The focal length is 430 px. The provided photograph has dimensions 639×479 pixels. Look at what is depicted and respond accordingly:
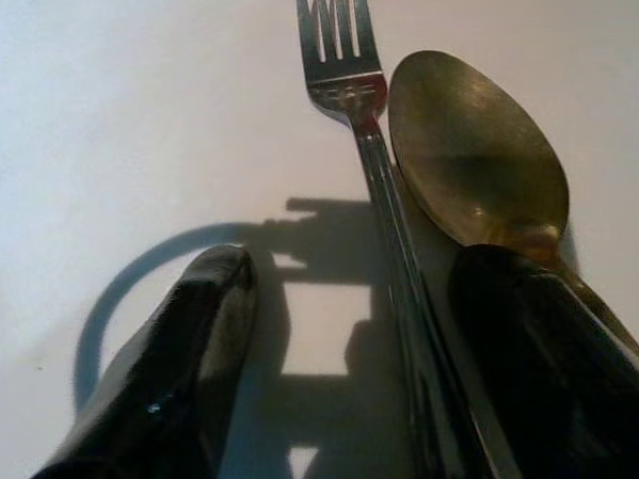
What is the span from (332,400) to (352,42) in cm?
10.4

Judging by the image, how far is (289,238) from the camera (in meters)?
0.11

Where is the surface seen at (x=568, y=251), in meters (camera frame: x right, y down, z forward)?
(0.057, 0.003, 0.100)

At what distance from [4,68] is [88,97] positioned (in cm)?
3.6

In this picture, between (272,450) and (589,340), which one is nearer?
(589,340)

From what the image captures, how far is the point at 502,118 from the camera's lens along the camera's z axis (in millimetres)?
112

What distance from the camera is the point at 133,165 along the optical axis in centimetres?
11.8

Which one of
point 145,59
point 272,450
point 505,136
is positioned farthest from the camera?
point 145,59

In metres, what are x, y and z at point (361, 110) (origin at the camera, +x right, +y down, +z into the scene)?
(0.012, -0.036, 0.120)

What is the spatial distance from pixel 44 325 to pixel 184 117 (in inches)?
2.57

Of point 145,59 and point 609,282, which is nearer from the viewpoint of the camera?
point 609,282

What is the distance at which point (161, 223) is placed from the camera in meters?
0.11

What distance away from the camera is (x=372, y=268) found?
0.10 m

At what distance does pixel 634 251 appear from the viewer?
3.87 inches

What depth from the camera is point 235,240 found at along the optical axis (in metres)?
0.11

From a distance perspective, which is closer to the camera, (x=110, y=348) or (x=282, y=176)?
(x=110, y=348)

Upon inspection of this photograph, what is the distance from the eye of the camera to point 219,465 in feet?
0.27

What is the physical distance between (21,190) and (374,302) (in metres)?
0.10

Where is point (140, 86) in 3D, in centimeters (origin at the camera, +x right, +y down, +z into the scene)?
(-5.5, -4.7, 13.2)

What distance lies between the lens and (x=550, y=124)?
0.12m

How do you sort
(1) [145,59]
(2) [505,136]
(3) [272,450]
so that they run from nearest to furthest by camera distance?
1. (3) [272,450]
2. (2) [505,136]
3. (1) [145,59]

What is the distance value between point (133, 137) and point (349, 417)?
95mm

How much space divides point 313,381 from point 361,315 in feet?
0.06
